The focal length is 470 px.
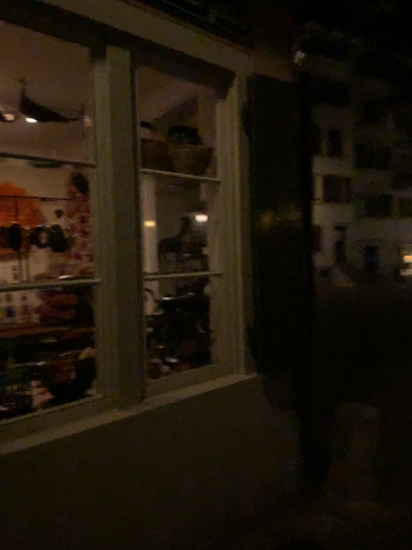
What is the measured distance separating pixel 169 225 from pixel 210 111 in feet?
3.12

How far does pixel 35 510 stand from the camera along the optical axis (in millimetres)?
1622

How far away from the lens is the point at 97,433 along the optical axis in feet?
5.89

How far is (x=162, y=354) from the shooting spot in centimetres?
236

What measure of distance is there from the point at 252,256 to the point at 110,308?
81 cm

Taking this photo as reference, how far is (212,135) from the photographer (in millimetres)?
2880

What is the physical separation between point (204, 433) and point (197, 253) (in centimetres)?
96

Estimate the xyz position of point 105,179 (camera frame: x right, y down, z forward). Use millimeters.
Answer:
(-413, -393, 1932)

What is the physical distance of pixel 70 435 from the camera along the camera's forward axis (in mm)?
1717

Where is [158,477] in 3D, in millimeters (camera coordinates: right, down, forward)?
(-203, 859, 2008)

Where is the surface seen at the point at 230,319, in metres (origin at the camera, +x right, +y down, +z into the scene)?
(0.13, 0.23, 2.43)

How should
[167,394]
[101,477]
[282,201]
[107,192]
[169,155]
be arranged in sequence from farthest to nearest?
[282,201]
[169,155]
[167,394]
[107,192]
[101,477]

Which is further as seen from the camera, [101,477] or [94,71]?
[94,71]

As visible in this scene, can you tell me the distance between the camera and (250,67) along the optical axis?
2.43 m

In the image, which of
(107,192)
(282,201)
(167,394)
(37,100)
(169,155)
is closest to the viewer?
(107,192)

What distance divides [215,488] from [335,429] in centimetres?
86

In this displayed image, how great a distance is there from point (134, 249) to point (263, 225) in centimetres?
77

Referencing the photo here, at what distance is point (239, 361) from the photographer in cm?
244

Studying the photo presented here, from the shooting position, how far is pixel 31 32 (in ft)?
7.78

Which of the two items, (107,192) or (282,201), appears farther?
(282,201)

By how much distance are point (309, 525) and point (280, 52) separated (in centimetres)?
254

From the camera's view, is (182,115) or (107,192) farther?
(182,115)

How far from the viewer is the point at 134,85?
1987 millimetres
